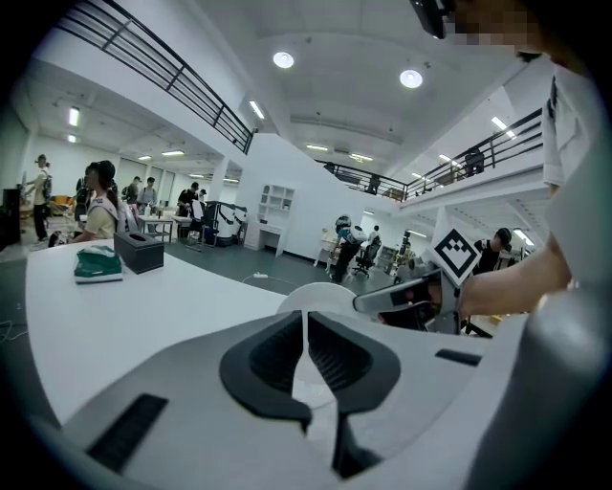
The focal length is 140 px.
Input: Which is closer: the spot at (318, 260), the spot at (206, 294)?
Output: the spot at (206, 294)
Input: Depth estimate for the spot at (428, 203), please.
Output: 3.31 m
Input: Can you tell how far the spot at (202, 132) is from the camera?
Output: 2.38 m
